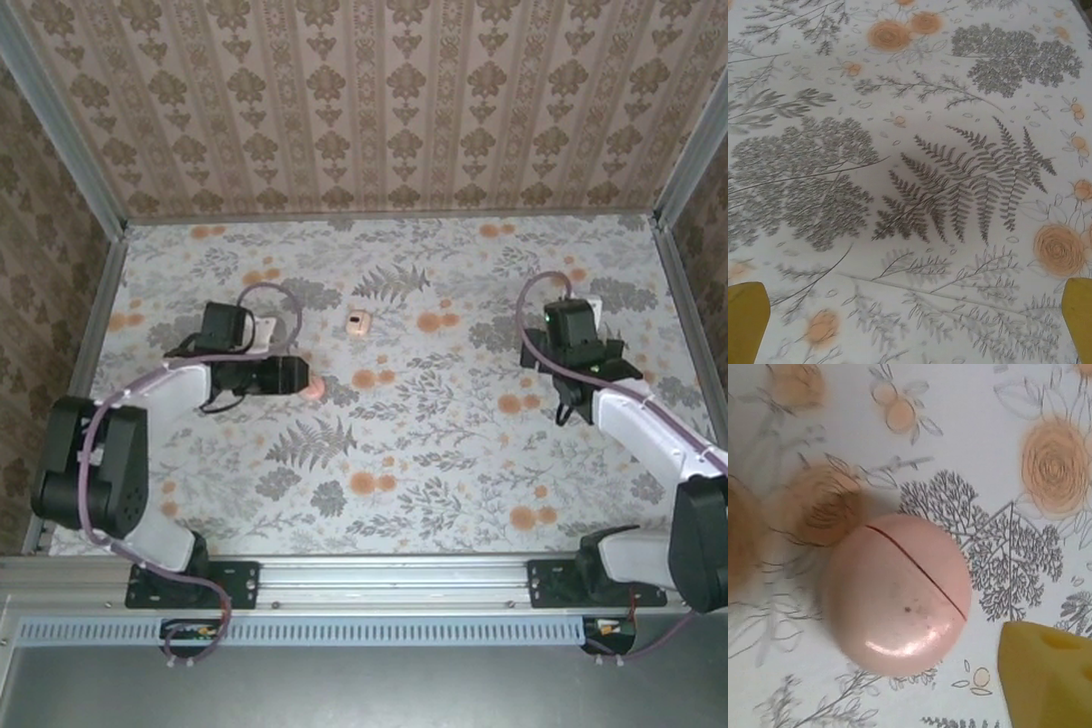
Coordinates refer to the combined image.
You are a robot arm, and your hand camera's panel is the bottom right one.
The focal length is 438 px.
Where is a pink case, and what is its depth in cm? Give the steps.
Pixel: (896, 594)
Edge pixels: (897, 514), (897, 676)
Span in the image = 676 − 514 = 162 px
Physical span ≈ 4.7 cm
Depth = focal length × physical span / span in the image = 438 × 4.7 / 162 = 12.7 cm
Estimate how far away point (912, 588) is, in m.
0.122
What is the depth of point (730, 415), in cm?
13.2
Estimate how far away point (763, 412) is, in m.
0.136
